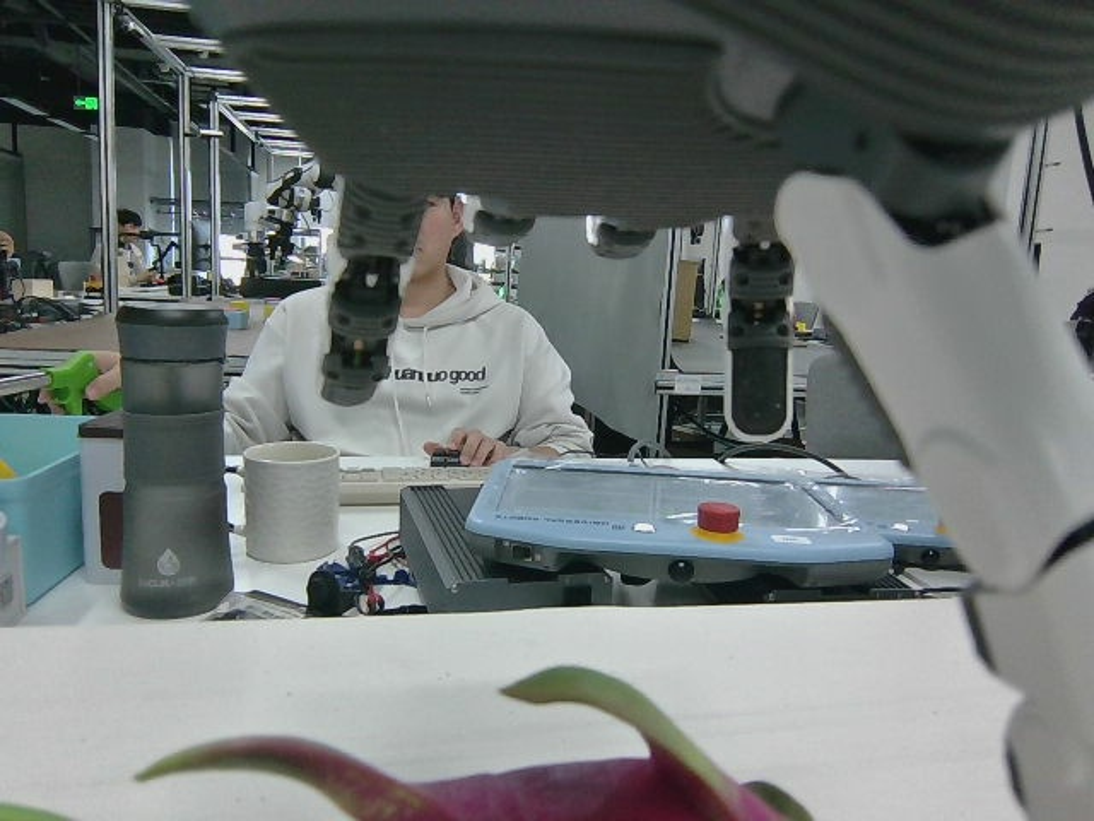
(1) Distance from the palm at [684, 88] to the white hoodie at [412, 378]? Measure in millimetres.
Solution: 1273
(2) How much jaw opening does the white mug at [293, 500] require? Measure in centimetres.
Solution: 8
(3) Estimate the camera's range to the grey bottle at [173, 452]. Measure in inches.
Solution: 22
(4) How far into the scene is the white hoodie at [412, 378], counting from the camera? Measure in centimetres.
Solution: 133
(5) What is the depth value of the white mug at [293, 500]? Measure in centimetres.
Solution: 69
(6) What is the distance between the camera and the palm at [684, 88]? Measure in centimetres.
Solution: 8
